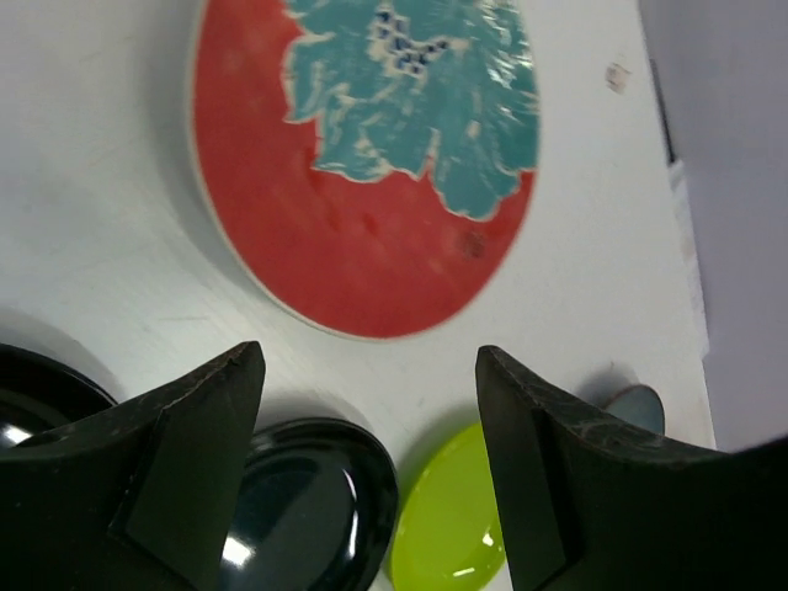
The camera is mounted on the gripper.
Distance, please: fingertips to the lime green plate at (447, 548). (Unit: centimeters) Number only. 27.7
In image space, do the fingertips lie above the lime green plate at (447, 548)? yes
